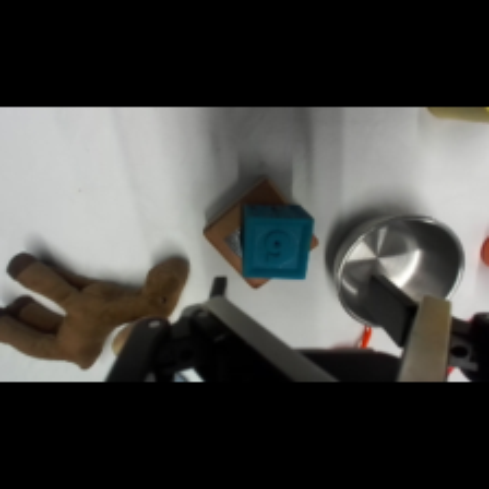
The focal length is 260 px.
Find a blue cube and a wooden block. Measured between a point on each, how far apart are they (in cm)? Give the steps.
Blue cube: at (276, 239), depth ~ 21.1 cm
Wooden block: at (223, 232), depth ~ 26.8 cm
Difference in the image plane ~ 4.7 cm
Depth difference = 26.8 - 21.1 = 5.7 cm
Total distance = sqrt(difference in the image plane**2 + depth difference**2) = sqrt(4.7**2 + 5.7**2) = 7.4 cm
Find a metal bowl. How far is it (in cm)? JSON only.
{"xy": [422, 256], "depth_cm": 30.7}
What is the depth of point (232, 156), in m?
0.280
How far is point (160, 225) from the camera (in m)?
0.303
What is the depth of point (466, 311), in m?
0.351
